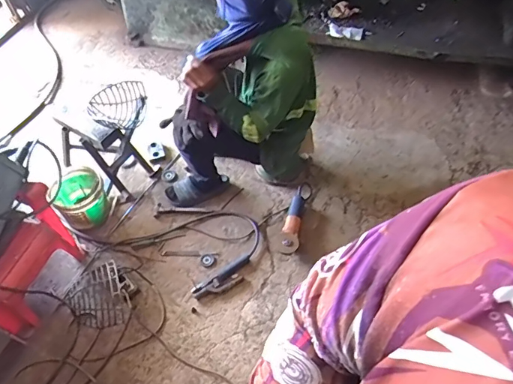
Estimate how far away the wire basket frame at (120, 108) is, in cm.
162.4
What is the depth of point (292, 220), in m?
1.605
